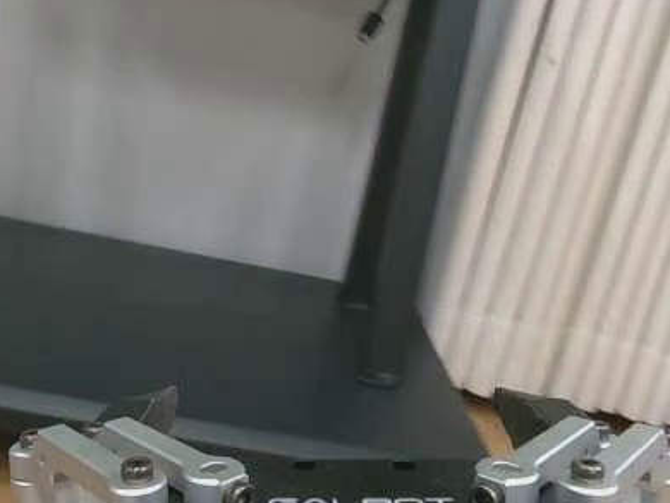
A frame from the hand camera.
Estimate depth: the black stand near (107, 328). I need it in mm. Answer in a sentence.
From the viewpoint of this photo, the black stand near (107, 328) is 638 millimetres away.
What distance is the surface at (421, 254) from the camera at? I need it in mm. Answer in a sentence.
The distance from the camera to the surface at (421, 254) is 642 millimetres.
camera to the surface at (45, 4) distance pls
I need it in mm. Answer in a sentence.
The surface at (45, 4) lies at roughly 842 millimetres from the camera.
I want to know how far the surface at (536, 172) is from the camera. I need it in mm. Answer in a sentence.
Measured from the camera, the surface at (536, 172) is 770 millimetres away.
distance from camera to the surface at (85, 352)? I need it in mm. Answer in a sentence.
Seen from the camera, the surface at (85, 352) lies at a depth of 585 millimetres.
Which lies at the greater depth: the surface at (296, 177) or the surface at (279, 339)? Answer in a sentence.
Of the surface at (296, 177) and the surface at (279, 339), the camera is farther from the surface at (296, 177).
